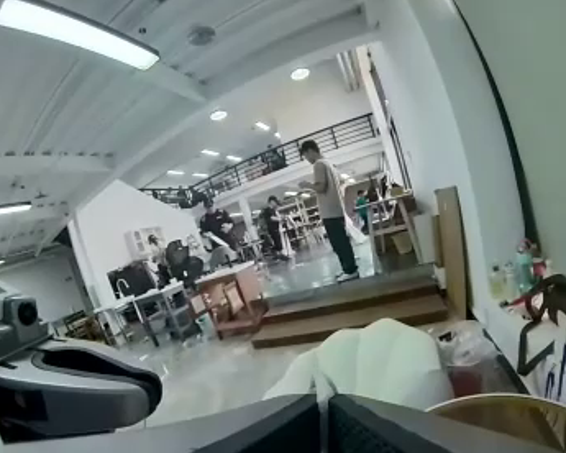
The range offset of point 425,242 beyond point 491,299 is 117 cm.
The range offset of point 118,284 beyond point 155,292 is 75 cm.
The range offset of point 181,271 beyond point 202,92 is 134 cm.
